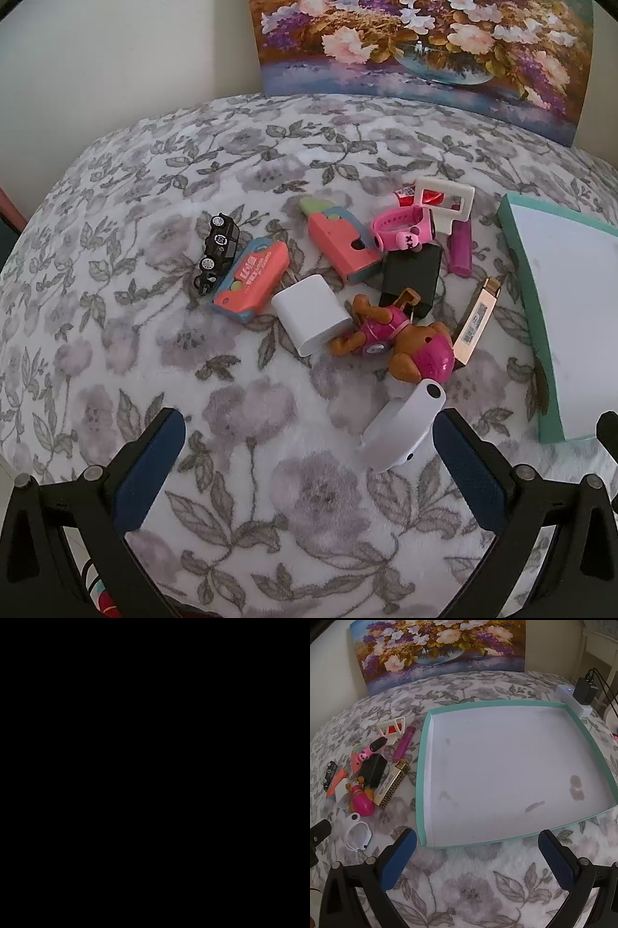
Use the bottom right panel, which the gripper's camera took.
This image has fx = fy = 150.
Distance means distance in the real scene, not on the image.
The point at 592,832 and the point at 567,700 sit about 12.8 inches from each other.
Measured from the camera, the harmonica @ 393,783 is 7.8 inches away.
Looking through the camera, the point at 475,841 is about 6.2 inches away.
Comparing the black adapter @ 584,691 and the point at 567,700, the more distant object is the point at 567,700.
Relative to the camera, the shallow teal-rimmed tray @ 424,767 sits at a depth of 7.8 inches.
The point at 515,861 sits 5.5 inches from the camera.
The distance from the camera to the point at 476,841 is 6.3 inches.
